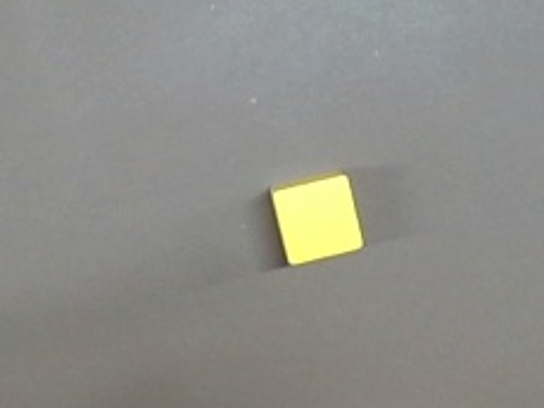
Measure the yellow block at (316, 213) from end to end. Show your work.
Real size ≈ 5.2 cm
Endpoints: (308, 181), (327, 257)
Apparent size = √((327 − 308)² + (257 − 181)²) = 78 px
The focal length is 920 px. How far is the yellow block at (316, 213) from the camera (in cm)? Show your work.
Depth = focal length × real size / apparent size = 920 × 5.2 / 78 = 61.3 cm
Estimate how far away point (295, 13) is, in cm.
62.6
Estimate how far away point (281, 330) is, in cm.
66.1
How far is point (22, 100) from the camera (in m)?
0.63
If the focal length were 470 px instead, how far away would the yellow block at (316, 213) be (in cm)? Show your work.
Depth = focal length × real size / apparent size = 470 × 5.2 / 78 = 31.3 cm
